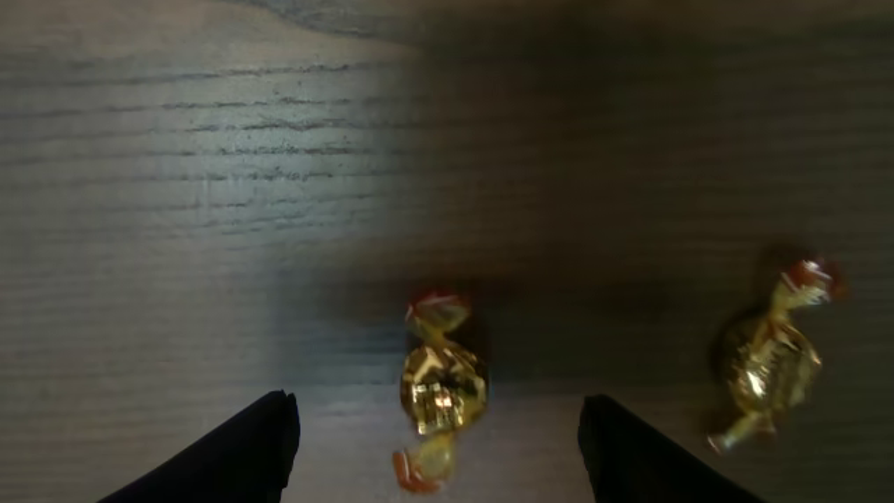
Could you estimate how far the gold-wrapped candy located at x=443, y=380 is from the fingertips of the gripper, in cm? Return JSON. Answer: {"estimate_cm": 0.9}
